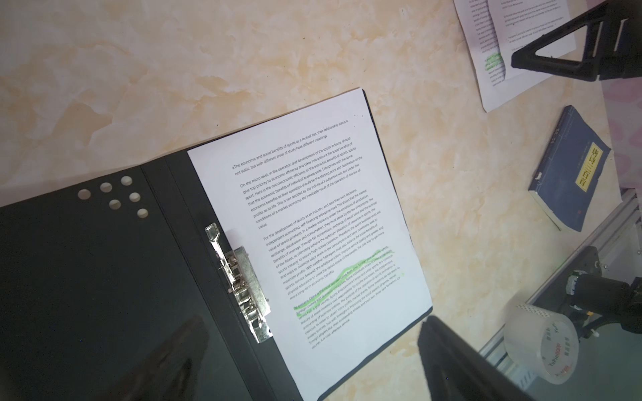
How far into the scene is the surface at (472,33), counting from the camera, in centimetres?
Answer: The surface at (472,33) sits about 34.1 cm away.
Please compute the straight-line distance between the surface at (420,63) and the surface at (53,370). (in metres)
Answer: Best guess: 0.493 m.
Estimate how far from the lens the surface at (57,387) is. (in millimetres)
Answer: 187 mm, roughly.
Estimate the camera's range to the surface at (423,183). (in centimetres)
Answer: I'd say 31.6 cm.
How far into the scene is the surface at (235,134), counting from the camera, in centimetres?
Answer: Roughly 23.1 cm from the viewpoint.
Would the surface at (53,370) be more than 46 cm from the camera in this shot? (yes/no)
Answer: No
